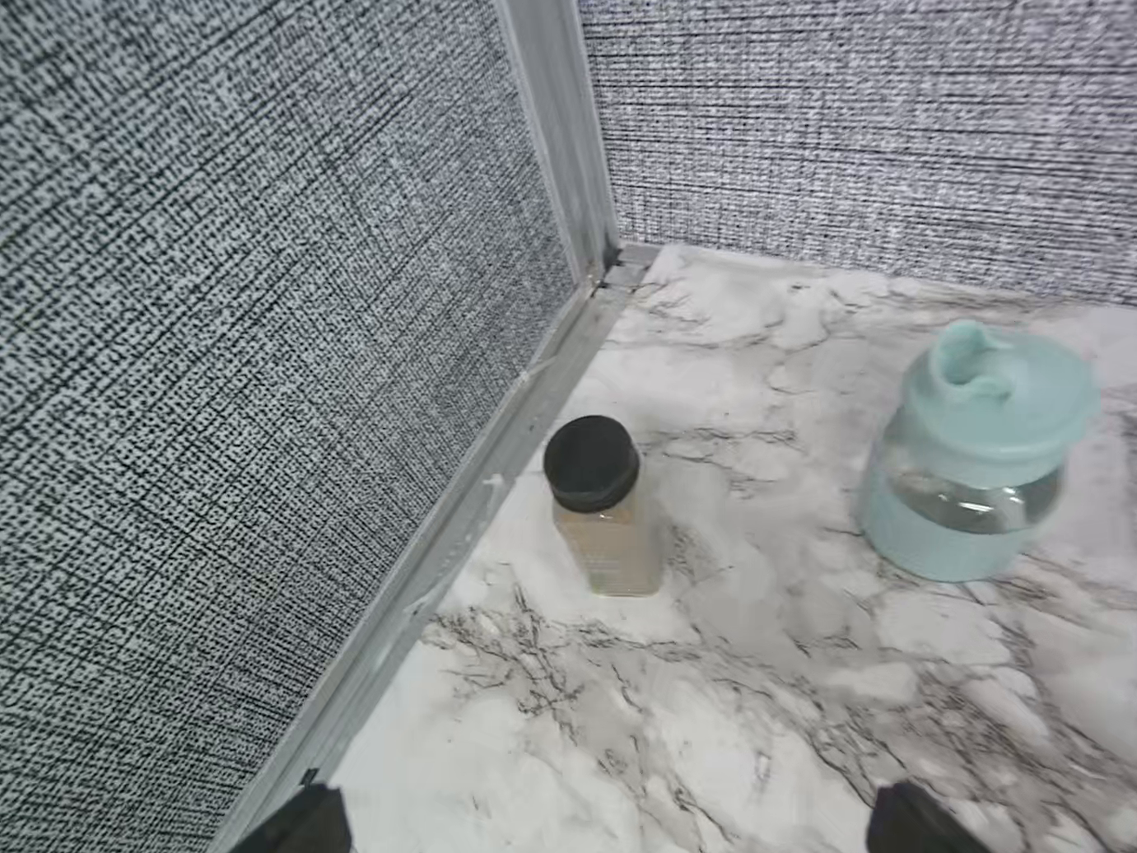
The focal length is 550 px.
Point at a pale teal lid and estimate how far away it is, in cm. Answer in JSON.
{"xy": [1000, 392], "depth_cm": 21.7}
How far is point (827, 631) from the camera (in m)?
0.29
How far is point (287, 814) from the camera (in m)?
0.08
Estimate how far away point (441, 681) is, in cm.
32.1
